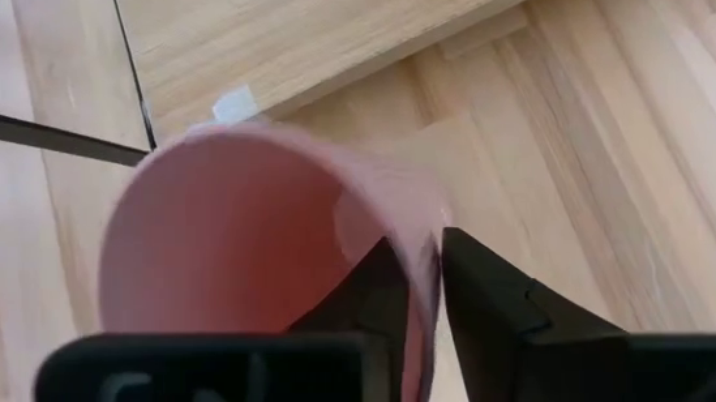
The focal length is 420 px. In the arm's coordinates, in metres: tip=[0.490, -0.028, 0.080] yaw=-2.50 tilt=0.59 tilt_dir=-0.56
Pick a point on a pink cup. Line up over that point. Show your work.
Pink cup: at (224, 253)
Where the gripper would land: (459, 247)
Error right in the picture ≈ -0.070 m
Error up in the picture ≈ -0.003 m
Picture right, in the arm's axes = (cos(yaw), sin(yaw)) = (cos(-2.50), sin(-2.50)) = (-0.801, -0.598)
Picture up, in the arm's axes = (-sin(yaw), cos(yaw)) = (0.598, -0.801)
Move = error right · picture right + error up · picture up = -0.070 · (-0.801, -0.598) + (-0.003) · (0.598, -0.801) = (0.054, 0.044) m
New position = tip + move = (0.490, -0.028) + (0.054, 0.044) = (0.544, 0.016) m
Distance to move = √(0.054² + 0.044²) = 0.070 m
Lined up before the move (within 0.02 m)? 0.070 ≥ 0.02, so no
